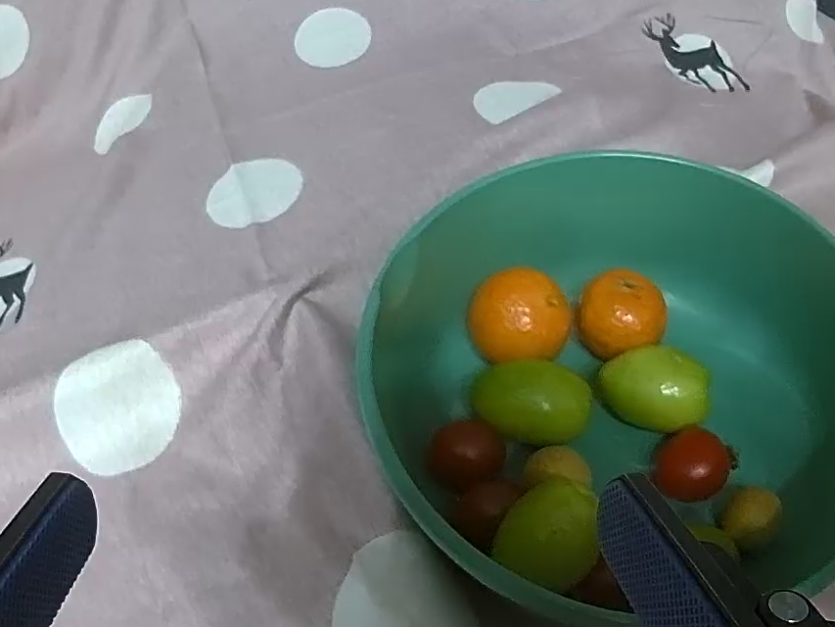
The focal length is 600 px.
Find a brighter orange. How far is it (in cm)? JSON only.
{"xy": [520, 315], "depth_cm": 24.9}
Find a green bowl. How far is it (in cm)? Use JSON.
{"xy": [797, 337], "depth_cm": 21.7}
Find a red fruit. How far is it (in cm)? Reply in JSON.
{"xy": [694, 465], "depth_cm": 19.7}
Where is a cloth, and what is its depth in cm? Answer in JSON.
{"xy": [199, 108], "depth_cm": 47.2}
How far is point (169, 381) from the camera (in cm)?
28.6
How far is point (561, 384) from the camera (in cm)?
22.9
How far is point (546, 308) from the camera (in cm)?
25.0
